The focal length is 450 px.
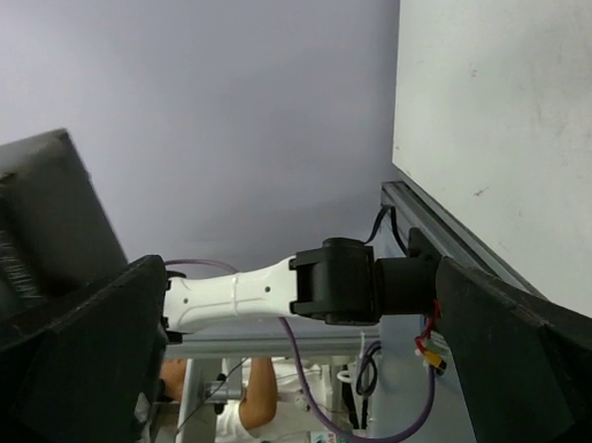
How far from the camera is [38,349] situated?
0.080 meters

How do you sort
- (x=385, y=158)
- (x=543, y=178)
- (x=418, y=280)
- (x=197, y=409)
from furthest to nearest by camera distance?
(x=197, y=409) > (x=385, y=158) > (x=418, y=280) > (x=543, y=178)

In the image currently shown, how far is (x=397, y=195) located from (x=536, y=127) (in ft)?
1.235

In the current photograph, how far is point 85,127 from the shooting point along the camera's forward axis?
725 mm

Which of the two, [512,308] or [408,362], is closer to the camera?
[512,308]

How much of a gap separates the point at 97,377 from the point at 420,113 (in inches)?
19.98

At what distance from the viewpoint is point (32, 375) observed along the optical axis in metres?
0.078

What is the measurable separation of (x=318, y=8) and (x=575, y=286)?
1.877ft

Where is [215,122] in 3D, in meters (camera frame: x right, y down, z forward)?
(-0.130, -0.161, 0.729)

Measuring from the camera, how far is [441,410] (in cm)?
49.1

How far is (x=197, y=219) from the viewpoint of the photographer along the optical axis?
0.780 metres

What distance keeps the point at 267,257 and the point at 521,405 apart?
71.9cm

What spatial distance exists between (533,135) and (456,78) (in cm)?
15.1

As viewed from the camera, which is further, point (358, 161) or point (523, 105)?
point (358, 161)

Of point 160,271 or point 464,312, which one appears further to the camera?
point 160,271

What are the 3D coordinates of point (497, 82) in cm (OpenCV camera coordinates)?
(15.5, -10.8, 34.1)

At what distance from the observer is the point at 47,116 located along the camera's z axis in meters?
0.718

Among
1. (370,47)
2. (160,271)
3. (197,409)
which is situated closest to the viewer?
(160,271)

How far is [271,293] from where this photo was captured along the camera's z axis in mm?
488

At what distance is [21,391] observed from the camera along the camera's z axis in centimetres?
7.5

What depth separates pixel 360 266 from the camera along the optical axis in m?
0.464

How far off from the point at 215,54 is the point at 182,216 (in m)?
0.274

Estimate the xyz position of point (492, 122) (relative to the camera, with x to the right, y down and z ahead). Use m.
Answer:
(0.156, -0.079, 0.353)
